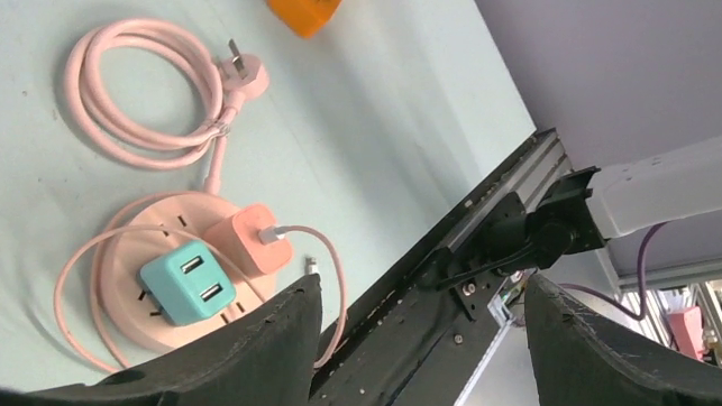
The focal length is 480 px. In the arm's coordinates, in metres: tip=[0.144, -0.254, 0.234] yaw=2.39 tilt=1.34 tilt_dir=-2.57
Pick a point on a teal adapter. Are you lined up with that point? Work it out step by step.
Teal adapter: pixel (184, 279)
Spot straight below the gripper: (158, 350)
Error right in the image ≈ -0.016 m, after correcting for the viewing angle (in raw pixels, the point is right of the landing spot)
Error up in the image ≈ 0.029 m
Image right, in the arm's axes = (cos(yaw), sin(yaw)) = (cos(2.39), sin(2.39)) = (-0.731, 0.683)
Image up, in the arm's axes = (-sin(yaw), cos(yaw)) = (-0.683, -0.731)
Move = error right * image right + error up * image up = -0.016 * (-0.731, 0.683) + 0.029 * (-0.683, -0.731) = (-0.008, -0.032) m
Goal = tip + move = (0.144, -0.254) + (-0.008, -0.032) = (0.136, -0.286) m
Distance to move = sqrt((-0.008)^2 + (-0.032)^2) = 0.033 m
Lined up (within 0.02 m)? 0.033 >= 0.02, so no
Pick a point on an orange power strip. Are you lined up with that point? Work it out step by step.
Orange power strip: pixel (303, 0)
Spot straight below the gripper: (158, 350)
Error right in the image ≈ 0.051 m
Error up in the image ≈ 0.298 m
Image right, in the arm's axes = (cos(yaw), sin(yaw)) = (cos(2.39), sin(2.39)) = (-0.731, 0.683)
Image up, in the arm's axes = (-sin(yaw), cos(yaw)) = (-0.683, -0.731)
Move = error right * image right + error up * image up = 0.051 * (-0.731, 0.683) + 0.298 * (-0.683, -0.731) = (-0.241, -0.183) m
Goal = tip + move = (0.144, -0.254) + (-0.241, -0.183) = (-0.097, -0.437) m
Distance to move = sqrt((-0.241)^2 + (-0.183)^2) = 0.303 m
Lined up (within 0.02 m)? 0.303 >= 0.02, so no
